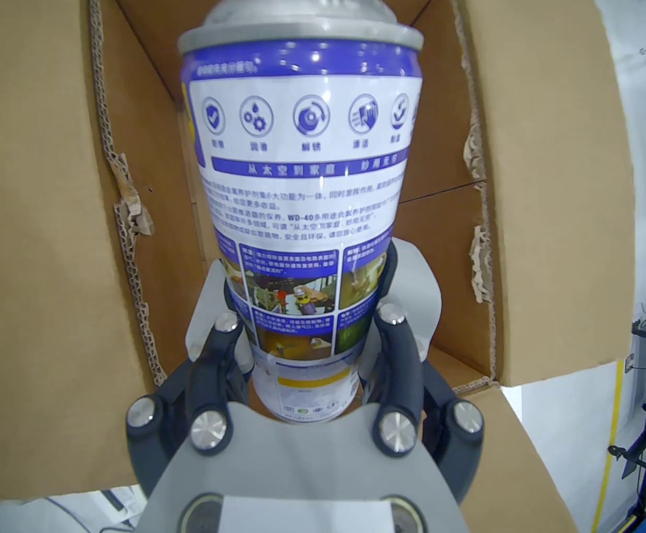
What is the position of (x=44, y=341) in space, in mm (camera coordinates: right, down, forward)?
(-142, 39, 114)

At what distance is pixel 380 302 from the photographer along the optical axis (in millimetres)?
92

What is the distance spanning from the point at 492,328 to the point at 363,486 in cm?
17.9

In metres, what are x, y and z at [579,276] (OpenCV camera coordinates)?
(0.188, 0.007, 0.177)

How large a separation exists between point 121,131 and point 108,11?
0.235ft

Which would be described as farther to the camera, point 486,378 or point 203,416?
point 486,378

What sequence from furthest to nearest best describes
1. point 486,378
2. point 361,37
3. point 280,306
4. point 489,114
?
point 486,378
point 489,114
point 280,306
point 361,37

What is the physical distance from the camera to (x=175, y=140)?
0.757 feet

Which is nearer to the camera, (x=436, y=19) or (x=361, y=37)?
(x=361, y=37)

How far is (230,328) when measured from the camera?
8.6 centimetres

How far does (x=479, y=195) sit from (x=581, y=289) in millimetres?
106

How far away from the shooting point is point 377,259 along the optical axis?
0.084 metres

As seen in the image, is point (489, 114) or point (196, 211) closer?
point (489, 114)

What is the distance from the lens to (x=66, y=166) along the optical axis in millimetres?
108

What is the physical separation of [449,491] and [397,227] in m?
0.260

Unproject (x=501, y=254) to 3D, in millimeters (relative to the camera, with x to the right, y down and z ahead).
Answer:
(123, -8, 173)

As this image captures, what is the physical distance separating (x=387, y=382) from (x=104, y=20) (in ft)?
0.717

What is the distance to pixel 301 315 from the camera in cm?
8.2

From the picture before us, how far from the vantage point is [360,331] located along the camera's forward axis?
9.7cm

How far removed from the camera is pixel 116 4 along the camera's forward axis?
0.409 ft

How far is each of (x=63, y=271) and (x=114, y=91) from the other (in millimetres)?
100

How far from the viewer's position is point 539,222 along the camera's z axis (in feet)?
0.558

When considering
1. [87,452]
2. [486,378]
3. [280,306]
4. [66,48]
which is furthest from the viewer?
[486,378]
